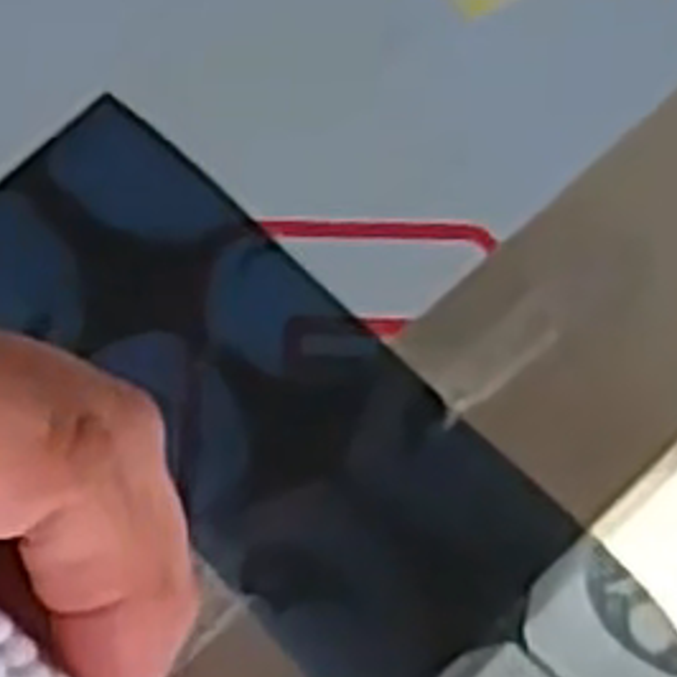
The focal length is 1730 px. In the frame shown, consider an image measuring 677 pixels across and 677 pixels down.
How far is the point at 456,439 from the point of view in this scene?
371 millimetres

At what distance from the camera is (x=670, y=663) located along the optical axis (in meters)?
0.35

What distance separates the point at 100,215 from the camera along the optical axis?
0.39 m

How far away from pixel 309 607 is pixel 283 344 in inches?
2.25

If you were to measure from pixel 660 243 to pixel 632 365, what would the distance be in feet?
0.10

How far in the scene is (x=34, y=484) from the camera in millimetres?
232

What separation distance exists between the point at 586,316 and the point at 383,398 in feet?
0.16

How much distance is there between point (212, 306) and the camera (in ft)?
1.25

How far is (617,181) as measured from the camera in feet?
1.30

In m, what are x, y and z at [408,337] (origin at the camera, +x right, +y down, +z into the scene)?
(0.015, 0.000, 0.379)

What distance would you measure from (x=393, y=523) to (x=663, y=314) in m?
0.08

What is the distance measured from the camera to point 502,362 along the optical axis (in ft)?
1.24

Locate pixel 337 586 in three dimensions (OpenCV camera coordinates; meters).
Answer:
(-0.001, 0.050, 0.359)

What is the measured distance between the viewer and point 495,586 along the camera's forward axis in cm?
35.7

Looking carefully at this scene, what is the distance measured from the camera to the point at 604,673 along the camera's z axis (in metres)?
0.35

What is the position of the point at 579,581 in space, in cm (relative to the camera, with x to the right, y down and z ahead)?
(4.8, 4.8, 35.9)
